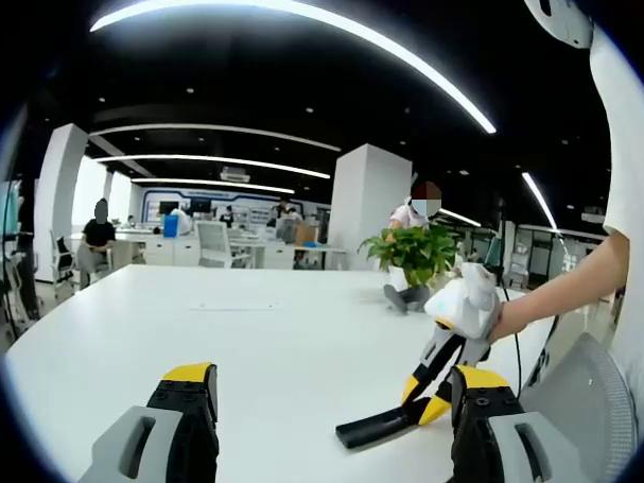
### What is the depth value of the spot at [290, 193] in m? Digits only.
5.08

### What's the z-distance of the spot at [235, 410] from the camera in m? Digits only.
0.21

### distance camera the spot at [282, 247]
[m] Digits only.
2.81

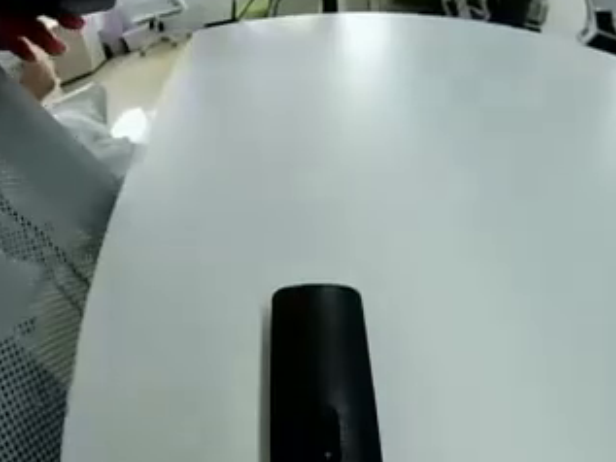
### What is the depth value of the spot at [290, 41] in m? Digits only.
0.52

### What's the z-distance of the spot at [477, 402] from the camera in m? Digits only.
0.14

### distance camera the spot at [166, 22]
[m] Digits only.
3.29

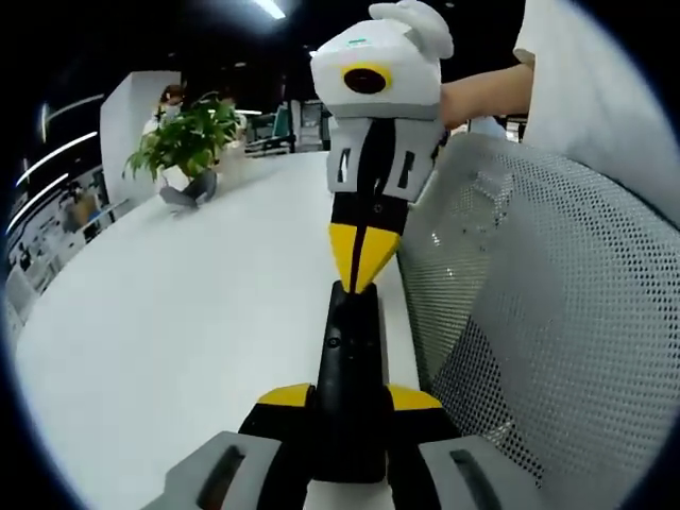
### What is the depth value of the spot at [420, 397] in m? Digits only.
0.09

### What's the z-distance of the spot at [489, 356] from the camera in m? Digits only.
0.13

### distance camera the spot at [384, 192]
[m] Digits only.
0.15

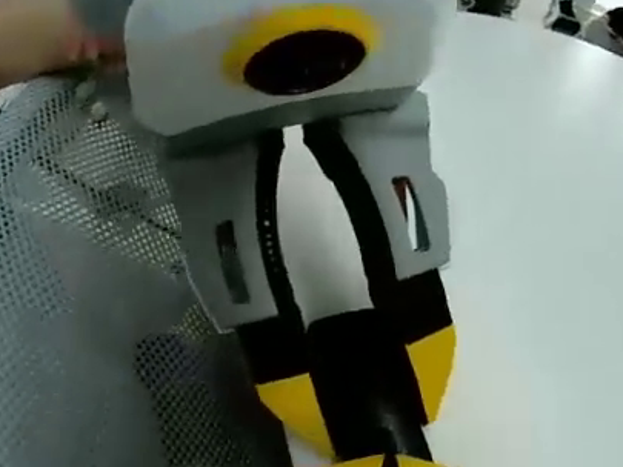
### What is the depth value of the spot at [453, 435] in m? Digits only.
0.12

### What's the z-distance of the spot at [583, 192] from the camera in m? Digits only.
0.20

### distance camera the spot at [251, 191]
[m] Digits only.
0.10

